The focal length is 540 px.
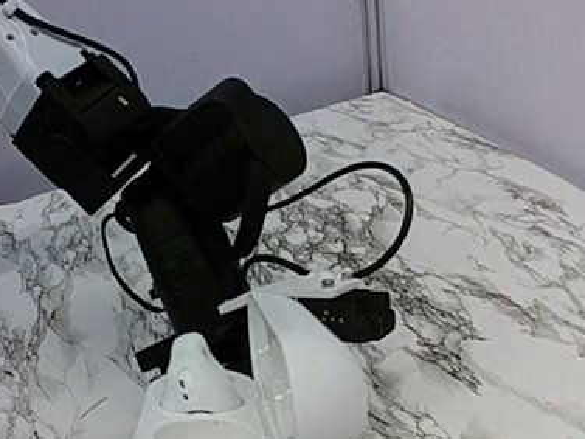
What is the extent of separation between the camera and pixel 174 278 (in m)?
0.314

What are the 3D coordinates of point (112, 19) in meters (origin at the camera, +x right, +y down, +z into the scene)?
(-0.248, -0.285, 0.690)

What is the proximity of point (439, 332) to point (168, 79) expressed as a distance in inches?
21.77

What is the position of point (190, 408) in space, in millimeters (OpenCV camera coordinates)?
(-16, 32, 84)

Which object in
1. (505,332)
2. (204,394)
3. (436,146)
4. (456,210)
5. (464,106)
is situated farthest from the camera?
(464,106)

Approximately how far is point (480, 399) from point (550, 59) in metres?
0.440

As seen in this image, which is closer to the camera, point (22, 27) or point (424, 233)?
point (22, 27)

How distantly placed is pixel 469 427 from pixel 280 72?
66.0 cm

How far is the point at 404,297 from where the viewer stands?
0.470 m

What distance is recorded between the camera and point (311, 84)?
0.899m

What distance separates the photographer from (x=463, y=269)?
49.5 cm

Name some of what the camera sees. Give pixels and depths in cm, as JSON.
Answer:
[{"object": "tabletop", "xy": [523, 303], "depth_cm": 44.8}]

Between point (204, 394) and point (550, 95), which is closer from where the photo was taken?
point (204, 394)

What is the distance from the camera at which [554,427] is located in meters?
0.337

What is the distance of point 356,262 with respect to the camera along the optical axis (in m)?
0.514

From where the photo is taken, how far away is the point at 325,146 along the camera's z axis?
0.738 m

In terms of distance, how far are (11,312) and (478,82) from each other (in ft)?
2.211

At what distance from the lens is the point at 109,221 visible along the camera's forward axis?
61.1 cm
